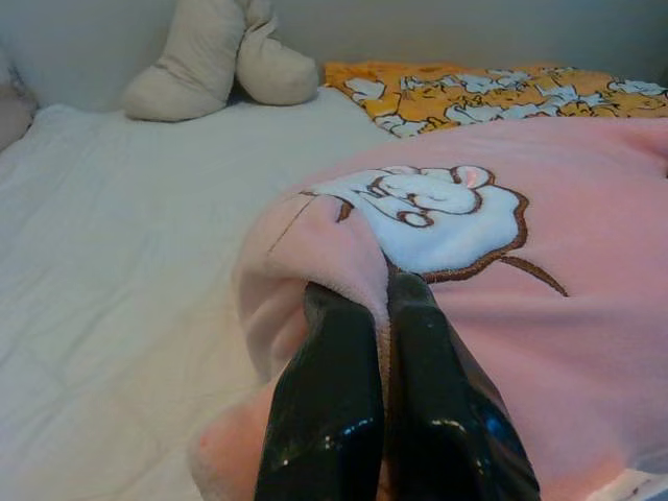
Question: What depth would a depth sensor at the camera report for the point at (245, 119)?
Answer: ~0.960 m

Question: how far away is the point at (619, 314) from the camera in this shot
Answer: ~0.111 m

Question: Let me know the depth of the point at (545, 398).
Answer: ~0.098 m

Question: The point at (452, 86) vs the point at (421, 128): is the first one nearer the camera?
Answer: no

